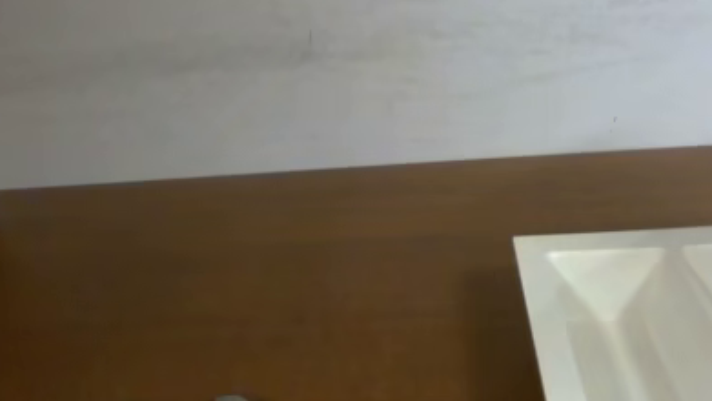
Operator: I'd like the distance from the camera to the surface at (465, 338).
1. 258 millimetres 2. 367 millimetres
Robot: 2
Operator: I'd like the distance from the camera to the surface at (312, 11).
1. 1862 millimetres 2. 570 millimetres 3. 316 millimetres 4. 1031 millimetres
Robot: 2
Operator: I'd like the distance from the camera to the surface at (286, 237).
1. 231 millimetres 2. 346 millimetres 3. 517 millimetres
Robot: 3
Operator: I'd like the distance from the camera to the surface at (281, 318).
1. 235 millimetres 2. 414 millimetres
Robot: 2
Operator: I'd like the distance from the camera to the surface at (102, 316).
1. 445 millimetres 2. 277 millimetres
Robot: 1
